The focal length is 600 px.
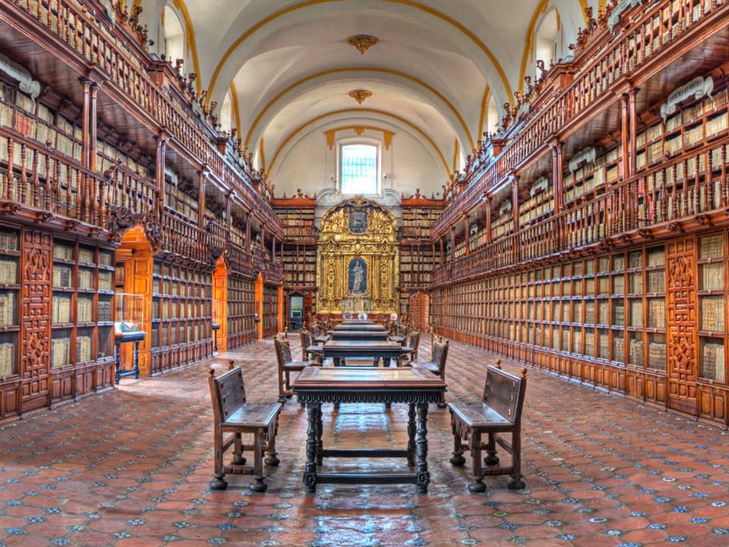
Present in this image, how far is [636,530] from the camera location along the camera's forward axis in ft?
10.7

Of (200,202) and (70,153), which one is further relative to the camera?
(200,202)

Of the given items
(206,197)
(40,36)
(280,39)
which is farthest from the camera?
(280,39)

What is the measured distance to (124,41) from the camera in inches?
435

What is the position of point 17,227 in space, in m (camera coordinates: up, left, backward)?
(0.50, 3.80, -6.60)

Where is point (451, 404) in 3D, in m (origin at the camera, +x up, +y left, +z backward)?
(-1.05, -0.70, -4.79)

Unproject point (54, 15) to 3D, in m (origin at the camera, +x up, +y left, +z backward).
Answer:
(3.30, 3.97, -7.73)

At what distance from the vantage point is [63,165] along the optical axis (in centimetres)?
846

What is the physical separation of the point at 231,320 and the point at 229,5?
8879 mm

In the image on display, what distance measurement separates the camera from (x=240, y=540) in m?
3.14

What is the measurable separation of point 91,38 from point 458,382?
755cm

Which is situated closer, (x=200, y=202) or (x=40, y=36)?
(x=40, y=36)

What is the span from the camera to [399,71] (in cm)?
2595

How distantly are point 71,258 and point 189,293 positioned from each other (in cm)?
517

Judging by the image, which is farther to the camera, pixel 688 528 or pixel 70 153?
pixel 70 153

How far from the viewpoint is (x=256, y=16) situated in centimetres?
1807

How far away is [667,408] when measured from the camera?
7.21 meters

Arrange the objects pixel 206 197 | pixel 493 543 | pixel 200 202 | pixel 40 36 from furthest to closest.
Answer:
1. pixel 206 197
2. pixel 200 202
3. pixel 40 36
4. pixel 493 543

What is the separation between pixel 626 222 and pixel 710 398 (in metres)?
2.55

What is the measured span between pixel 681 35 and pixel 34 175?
24.6ft

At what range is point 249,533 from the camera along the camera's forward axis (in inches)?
128

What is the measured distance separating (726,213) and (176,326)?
986 cm

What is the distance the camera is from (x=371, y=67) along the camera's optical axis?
26081 millimetres
